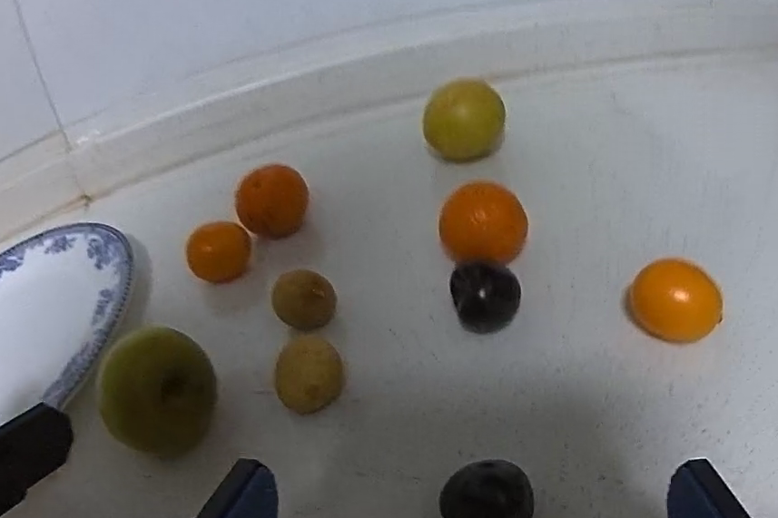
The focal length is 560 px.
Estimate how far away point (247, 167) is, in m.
0.365
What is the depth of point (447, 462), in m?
0.189
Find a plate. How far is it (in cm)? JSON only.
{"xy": [33, 318], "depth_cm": 26.0}
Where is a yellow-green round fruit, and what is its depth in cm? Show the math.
Pixel: (466, 110)
Edge pixels: (423, 120), (505, 120)
Size in the image = 505 − 423 = 82 px
Physical size ≈ 4.8 cm
Depth = focal length × physical size ÷ size in the image = 560 × 4.8 ÷ 82 = 32.8 cm
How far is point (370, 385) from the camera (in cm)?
21.7
